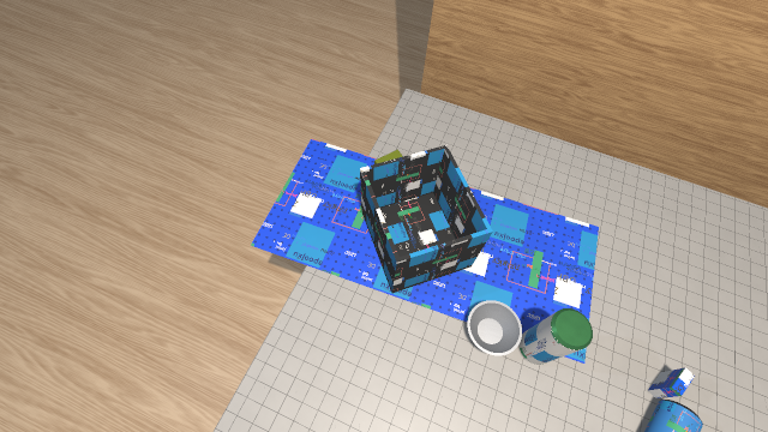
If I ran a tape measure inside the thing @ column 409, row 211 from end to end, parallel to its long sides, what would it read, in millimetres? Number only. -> 151
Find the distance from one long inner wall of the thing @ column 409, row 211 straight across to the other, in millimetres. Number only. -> 134
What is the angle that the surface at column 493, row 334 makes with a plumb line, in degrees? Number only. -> 90
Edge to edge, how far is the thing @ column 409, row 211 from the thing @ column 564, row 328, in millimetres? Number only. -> 132
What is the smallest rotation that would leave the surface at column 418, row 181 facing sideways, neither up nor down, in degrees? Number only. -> 0
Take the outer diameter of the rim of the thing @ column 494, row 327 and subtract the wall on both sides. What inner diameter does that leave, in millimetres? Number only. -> 76
